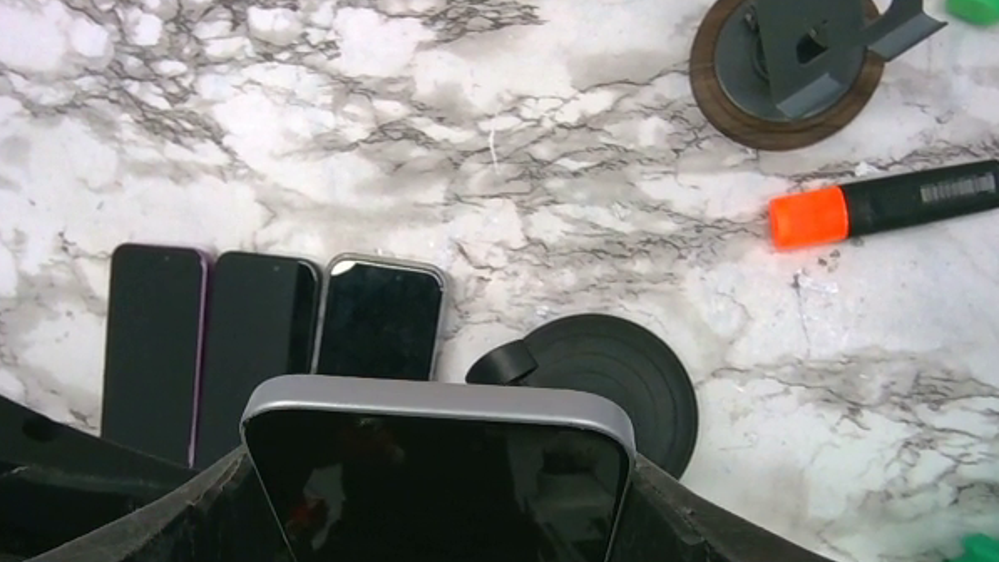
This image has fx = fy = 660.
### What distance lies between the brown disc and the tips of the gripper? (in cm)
Approximately 28.4 centimeters.

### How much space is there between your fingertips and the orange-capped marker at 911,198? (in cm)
29.6 centimeters, roughly.

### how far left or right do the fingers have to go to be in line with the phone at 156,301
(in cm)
18.9 centimeters left to line up with the phone at 156,301.

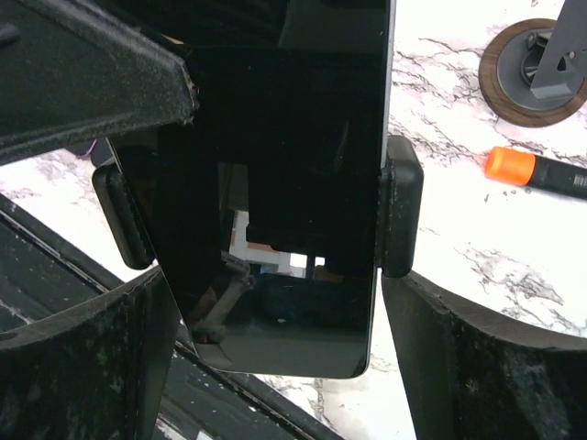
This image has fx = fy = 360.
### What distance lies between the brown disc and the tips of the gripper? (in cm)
Approximately 27.0 centimeters.

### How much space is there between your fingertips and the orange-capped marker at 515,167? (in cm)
24.7 centimeters, roughly.

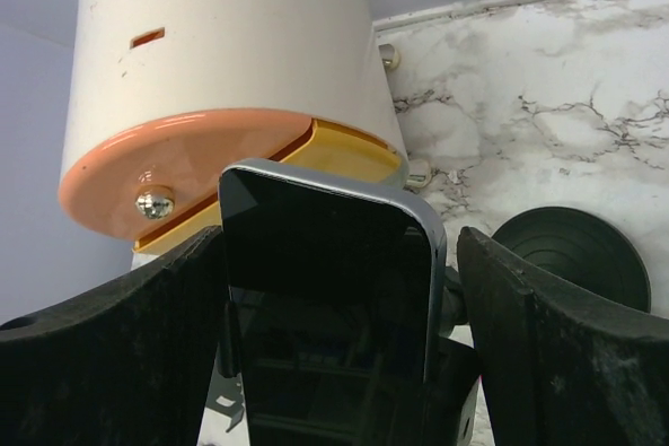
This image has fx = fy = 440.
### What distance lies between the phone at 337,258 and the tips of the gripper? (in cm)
Approximately 3.6 centimeters.

